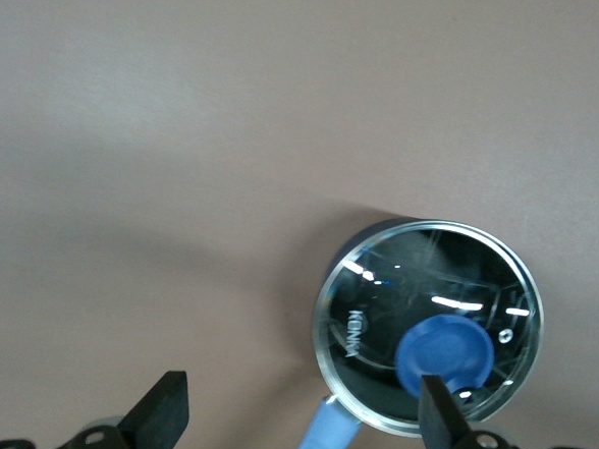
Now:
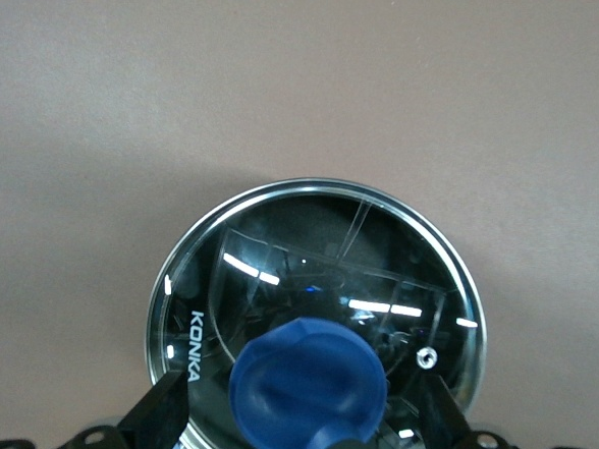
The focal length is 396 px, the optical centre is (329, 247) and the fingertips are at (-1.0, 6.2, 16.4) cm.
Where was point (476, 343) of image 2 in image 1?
[538, 325]
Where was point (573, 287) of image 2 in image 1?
[594, 280]
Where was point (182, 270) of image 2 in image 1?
[338, 283]
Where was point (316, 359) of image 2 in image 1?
[448, 339]
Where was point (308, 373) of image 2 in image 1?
[443, 347]
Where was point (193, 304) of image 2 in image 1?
[349, 306]
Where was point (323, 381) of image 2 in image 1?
[452, 351]
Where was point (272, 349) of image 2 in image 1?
[423, 334]
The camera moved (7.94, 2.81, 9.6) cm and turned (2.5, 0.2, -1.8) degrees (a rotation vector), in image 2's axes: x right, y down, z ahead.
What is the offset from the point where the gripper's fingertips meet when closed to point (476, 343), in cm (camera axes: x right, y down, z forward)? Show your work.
Match in image 1: (538, 325)
Lens distortion: small
Without the rotation = (538, 325) rotated by (-2.5, -0.2, 1.8) degrees = (535, 350)
Shift in x = 535 - 476 = 59 px
Pixels from centre = 535 - 329 = 206 px
Depth = (focal length * move right - pixels from centre * move ahead) / shift = (396 * 7.94 - 206 * 9.6) / 59 = (3144.24 - 1977.6) / 59 = 1166.64 / 59 = 19.8 cm
Right of the camera = (x - centre x) * depth / focal length = (476 - 329) * 19.8 / 396 = 7.3 cm
Down from the camera = (y - centre y) * depth / focal length = (343 - 247) * 19.8 / 396 = 4.8 cm
From the fingertips = (right, down, depth) - fingertips = (7.3, 4.8, 19.8) - (-1.0, 6.2, 16.4) = (8.3, -1.4, 3.4) cm
Between the fingers? no
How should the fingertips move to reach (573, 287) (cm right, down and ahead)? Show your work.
Match in image 1: (594, 280)
Lens distortion: small, but the shift is too small to rely on once the turn is undone
Estimated depth ~ 28.7 cm
Right of the camera ~ 17.9 cm
Down from the camera ~ 2.9 cm
From the fingertips = (right, down, depth) - fingertips = (17.9, 2.9, 28.7) - (-1.0, 6.2, 16.4) = (18.9, -3.3, 12.3) cm
Between the fingers? no
